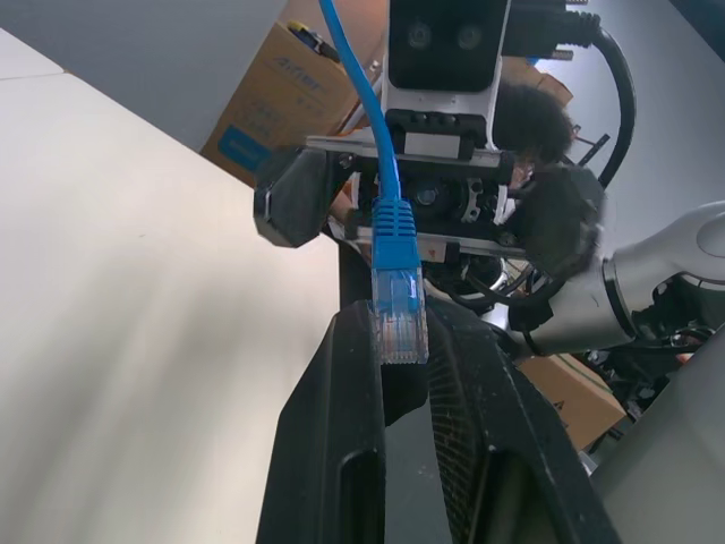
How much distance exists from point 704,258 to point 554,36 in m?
0.18

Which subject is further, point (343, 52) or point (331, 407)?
point (343, 52)

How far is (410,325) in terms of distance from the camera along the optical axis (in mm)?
94

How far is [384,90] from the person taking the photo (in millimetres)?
168

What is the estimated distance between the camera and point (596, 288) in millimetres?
298

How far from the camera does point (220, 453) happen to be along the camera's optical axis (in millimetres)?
256

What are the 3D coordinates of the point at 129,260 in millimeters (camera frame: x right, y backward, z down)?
(-176, -334, -10)

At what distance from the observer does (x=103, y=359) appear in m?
0.26

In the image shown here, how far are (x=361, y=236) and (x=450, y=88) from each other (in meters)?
0.06

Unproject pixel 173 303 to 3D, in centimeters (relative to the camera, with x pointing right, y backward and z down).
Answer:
(-14.0, -32.9, 2.2)

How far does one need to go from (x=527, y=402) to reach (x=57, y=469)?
219 millimetres

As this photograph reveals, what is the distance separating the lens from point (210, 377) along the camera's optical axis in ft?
0.97

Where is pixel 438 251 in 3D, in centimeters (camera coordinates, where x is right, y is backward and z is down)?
(2.8, -16.5, -0.8)

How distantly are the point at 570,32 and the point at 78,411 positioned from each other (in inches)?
10.72

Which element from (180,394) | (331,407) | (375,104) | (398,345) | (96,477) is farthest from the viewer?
(180,394)

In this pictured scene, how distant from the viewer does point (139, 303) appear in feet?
1.01

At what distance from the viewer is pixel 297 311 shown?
428 millimetres

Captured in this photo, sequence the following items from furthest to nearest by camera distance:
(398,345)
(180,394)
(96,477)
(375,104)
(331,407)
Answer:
(180,394)
(96,477)
(375,104)
(398,345)
(331,407)

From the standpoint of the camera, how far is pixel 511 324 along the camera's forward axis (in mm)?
338

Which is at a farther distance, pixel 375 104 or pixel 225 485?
pixel 225 485

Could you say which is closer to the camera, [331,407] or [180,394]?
[331,407]

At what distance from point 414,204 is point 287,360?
0.23 metres

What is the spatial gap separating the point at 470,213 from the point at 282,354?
245 millimetres
